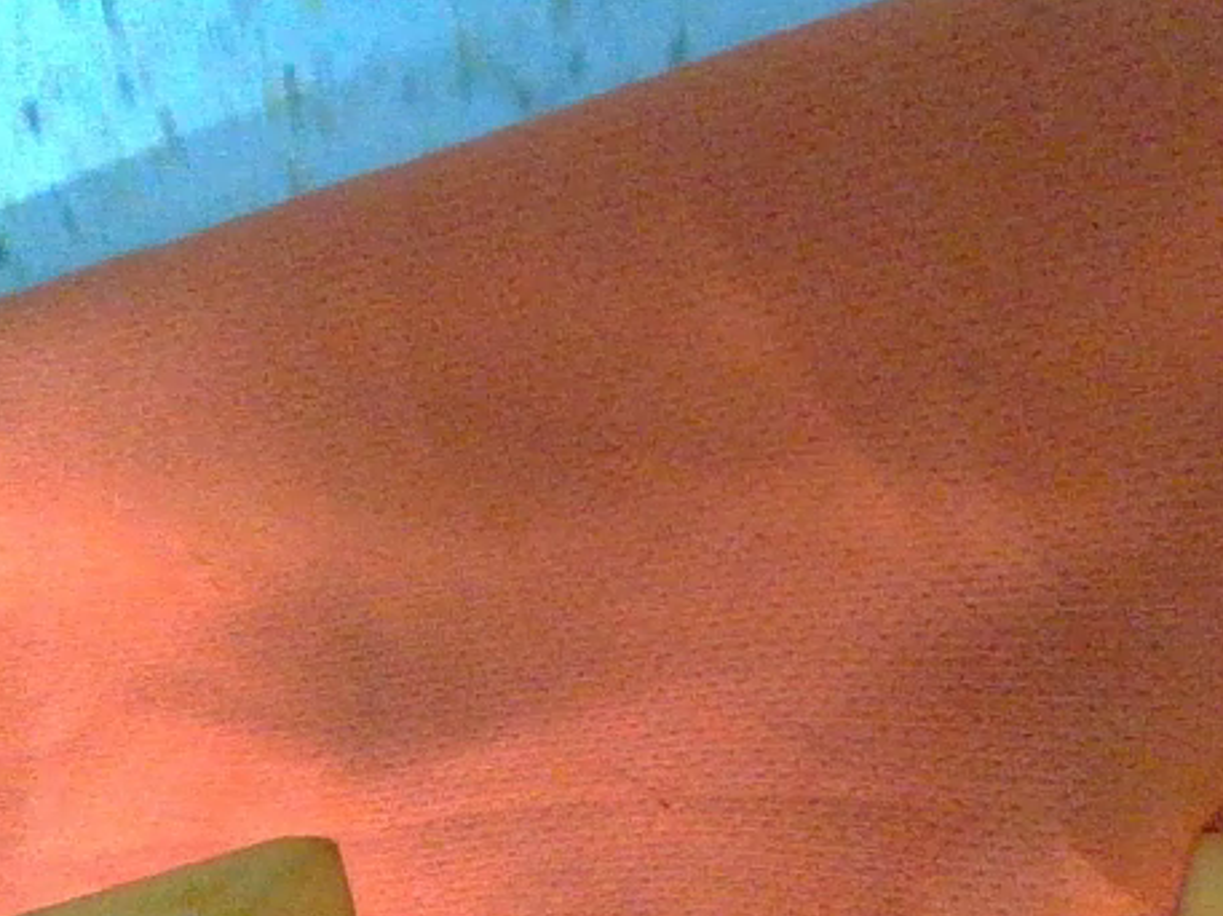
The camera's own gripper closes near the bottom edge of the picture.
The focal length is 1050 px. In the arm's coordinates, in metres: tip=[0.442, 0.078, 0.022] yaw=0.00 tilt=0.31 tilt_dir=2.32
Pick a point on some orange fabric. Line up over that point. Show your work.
Orange fabric: pixel (764, 515)
Where the gripper would land: (777, 852)
Error right in the picture ≈ -0.001 m
Error up in the picture ≈ 0.032 m
Picture right, in the arm's axes = (cos(yaw), sin(yaw)) = (cos(0.00), sin(0.00)) = (1.000, 0.000)
Picture up, in the arm's axes = (-sin(yaw), cos(yaw)) = (0.000, 1.000)
Move = error right · picture right + error up · picture up = -0.001 · (1.000, 0.000) + 0.032 · (0.000, 1.000) = (-0.001, 0.032) m
New position = tip + move = (0.442, 0.078) + (-0.001, 0.032) = (0.441, 0.110) m
Length of the move = √((-0.001)² + 0.032²) = 0.032 m
Lined up already (within 0.02 m)? 0.032 ≥ 0.02, so no
